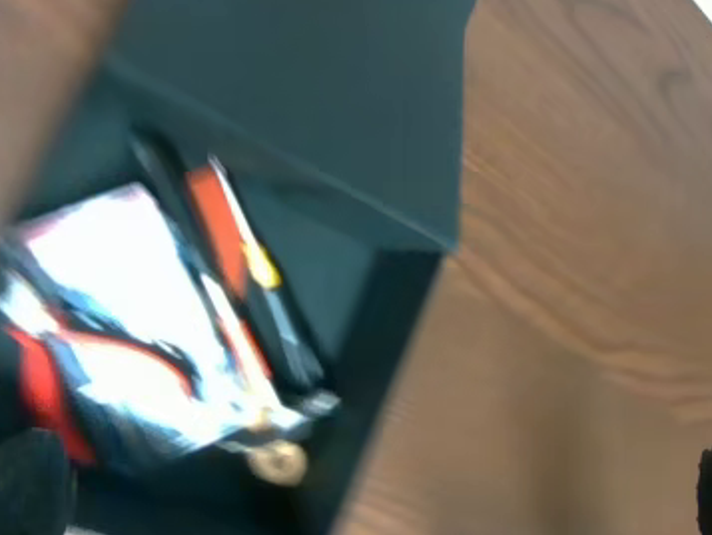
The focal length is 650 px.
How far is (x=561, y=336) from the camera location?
0.511 meters

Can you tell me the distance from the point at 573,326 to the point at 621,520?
0.189 m

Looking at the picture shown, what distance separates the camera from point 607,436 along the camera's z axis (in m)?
0.545

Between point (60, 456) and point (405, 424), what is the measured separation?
1.189ft

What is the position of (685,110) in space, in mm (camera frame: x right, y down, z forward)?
(303, -144, 574)

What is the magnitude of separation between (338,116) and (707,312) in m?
0.461

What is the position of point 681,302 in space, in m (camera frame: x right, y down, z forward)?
(0.302, 0.032, 0.586)

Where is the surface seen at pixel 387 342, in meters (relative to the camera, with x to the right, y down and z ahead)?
(0.018, 0.042, 0.365)

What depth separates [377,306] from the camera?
38.6cm

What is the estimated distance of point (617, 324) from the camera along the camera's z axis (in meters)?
0.543

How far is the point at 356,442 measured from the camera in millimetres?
353

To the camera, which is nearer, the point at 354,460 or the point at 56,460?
the point at 56,460

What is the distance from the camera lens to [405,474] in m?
0.446

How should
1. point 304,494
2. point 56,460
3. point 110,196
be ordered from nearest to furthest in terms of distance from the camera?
1. point 56,460
2. point 110,196
3. point 304,494

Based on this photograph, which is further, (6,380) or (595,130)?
(595,130)

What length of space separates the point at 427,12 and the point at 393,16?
0.037 m

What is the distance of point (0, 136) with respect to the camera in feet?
1.037

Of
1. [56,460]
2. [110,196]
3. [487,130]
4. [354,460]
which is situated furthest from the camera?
[487,130]

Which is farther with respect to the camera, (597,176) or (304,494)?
(597,176)

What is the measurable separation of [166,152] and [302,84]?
8.0 centimetres

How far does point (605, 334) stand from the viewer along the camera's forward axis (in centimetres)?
53.7

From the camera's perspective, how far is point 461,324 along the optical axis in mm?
462

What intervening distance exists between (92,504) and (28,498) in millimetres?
243
